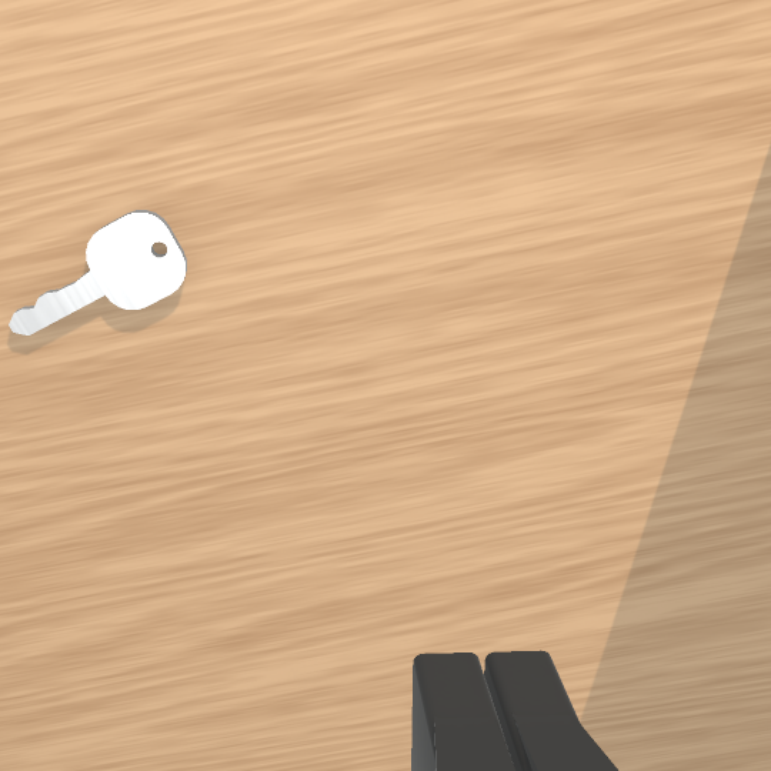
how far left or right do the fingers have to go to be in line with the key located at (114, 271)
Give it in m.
That's 0.063 m to the left.
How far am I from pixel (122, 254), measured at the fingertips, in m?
roughly 0.155 m
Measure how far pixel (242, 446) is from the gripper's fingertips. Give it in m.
Looks like 0.150 m.
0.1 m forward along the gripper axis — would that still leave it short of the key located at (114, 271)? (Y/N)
Y
